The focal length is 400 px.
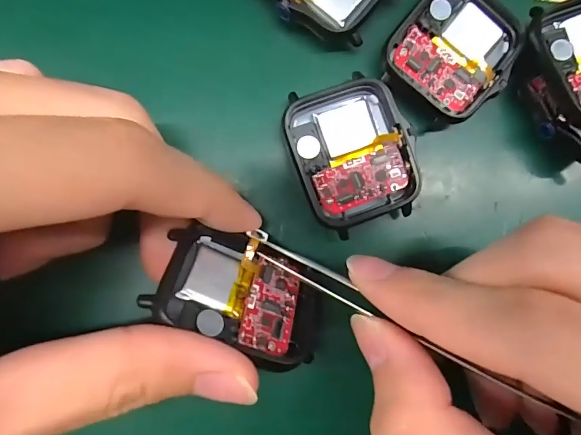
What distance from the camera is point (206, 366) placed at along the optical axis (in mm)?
94

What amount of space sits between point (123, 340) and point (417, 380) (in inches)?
2.73

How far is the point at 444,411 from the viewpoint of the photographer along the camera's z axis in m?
0.094

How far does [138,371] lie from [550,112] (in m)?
0.142

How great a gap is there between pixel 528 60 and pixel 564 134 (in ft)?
0.090

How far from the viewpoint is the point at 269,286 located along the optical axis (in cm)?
12.1

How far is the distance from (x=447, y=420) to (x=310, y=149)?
3.27 inches

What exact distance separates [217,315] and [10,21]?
121mm

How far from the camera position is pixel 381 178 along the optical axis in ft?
0.424

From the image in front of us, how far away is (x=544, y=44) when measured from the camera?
0.125 meters

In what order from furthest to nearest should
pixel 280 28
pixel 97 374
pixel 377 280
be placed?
pixel 280 28 → pixel 377 280 → pixel 97 374

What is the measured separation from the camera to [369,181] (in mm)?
129

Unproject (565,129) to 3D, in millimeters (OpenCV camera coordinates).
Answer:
(90, -29, 126)

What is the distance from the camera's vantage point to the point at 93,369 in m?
0.087

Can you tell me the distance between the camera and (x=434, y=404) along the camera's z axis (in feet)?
0.306

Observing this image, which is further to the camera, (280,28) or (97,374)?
(280,28)

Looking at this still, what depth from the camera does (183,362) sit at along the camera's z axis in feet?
0.302

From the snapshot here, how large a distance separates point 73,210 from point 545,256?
0.323 ft

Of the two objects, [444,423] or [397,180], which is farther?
[397,180]

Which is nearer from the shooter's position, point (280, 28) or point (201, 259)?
point (201, 259)

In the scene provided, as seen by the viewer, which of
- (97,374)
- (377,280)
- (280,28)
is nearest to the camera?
(97,374)

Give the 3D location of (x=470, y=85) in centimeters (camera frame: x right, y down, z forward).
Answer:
(6.1, -4.5, 13.2)

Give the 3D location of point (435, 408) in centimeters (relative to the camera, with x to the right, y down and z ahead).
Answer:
(3.4, 4.5, 9.3)
